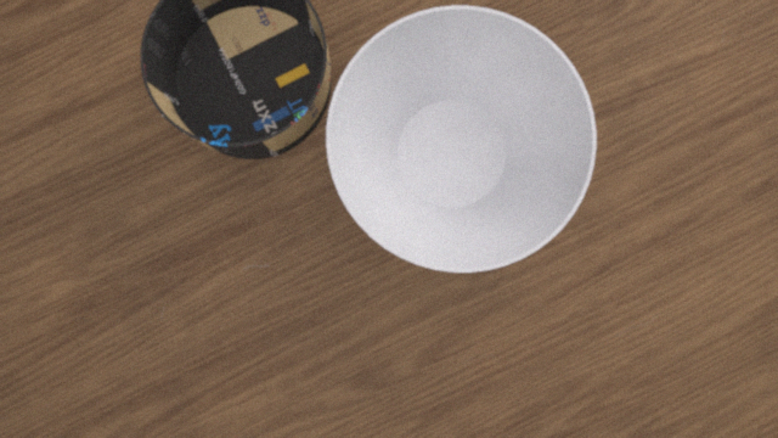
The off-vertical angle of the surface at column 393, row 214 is 39°.
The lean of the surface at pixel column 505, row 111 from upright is 42°.
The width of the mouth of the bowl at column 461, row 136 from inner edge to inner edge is 5 in.
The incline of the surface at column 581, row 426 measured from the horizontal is 0°.
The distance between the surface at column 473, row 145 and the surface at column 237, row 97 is 5 in.
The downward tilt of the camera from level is 85°.
